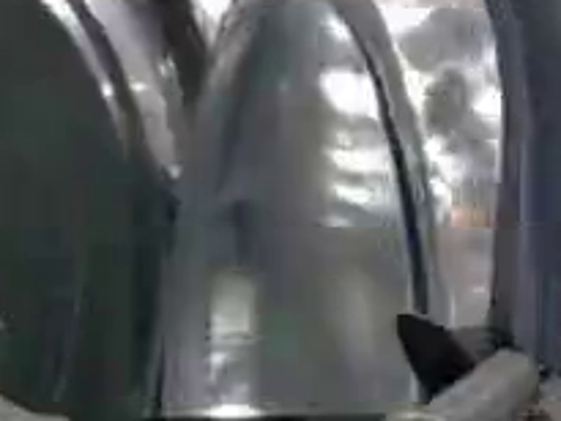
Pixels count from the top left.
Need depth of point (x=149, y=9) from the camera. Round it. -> That's 21 inches.
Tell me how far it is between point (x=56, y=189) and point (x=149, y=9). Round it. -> 5 inches
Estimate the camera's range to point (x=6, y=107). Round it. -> About 19 inches.
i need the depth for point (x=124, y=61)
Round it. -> Roughly 21 inches.
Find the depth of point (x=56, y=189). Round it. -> Roughly 21 inches from the viewpoint.
